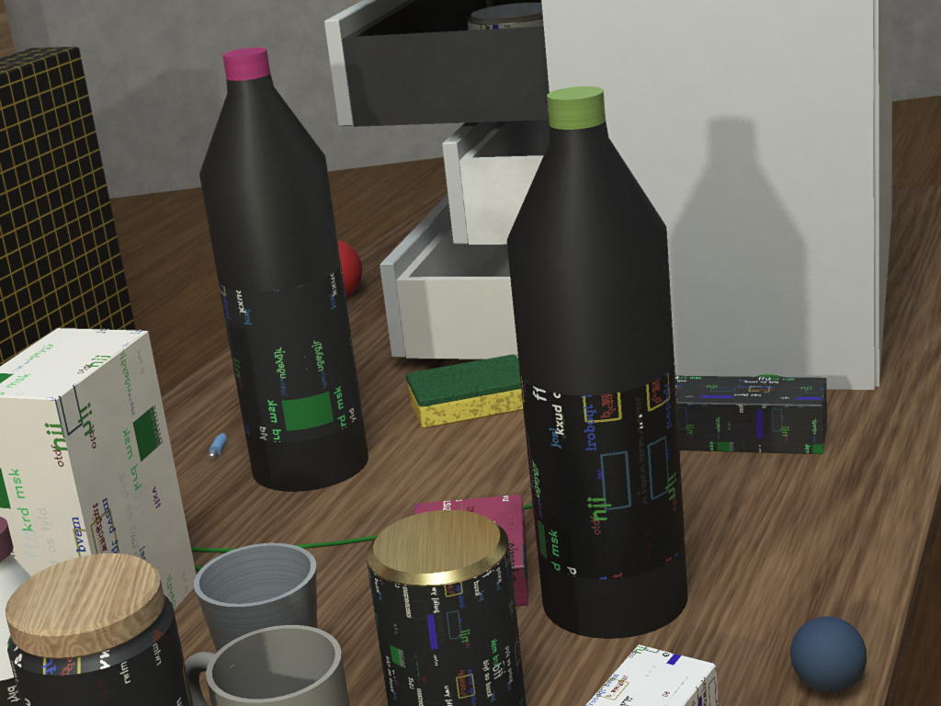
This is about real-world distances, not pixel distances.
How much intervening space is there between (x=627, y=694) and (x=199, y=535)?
399 millimetres

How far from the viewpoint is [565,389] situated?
0.82 meters

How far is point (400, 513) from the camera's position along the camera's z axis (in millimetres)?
1043

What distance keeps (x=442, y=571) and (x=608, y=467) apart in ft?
0.43

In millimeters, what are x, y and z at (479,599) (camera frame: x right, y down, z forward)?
(4, 124, 753)

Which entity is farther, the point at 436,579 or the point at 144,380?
the point at 144,380

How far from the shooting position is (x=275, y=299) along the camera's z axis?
3.393 feet

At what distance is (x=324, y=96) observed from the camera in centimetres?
441.0

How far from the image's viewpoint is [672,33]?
1.08 meters

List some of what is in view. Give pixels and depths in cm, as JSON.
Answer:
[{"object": "plug", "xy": [217, 446], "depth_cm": 115.8}, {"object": "sponge", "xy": [466, 391], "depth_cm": 116.6}]

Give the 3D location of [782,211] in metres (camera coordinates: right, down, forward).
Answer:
(0.231, -0.105, 1.114)

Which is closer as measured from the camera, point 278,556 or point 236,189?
point 278,556

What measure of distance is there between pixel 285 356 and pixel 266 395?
3.5cm

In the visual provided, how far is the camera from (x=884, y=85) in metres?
1.21

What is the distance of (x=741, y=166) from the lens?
1110 millimetres

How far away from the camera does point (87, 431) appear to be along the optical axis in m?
0.86

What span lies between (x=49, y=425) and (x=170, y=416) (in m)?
0.41

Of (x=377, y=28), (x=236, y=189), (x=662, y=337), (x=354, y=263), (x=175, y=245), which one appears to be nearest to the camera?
(x=662, y=337)
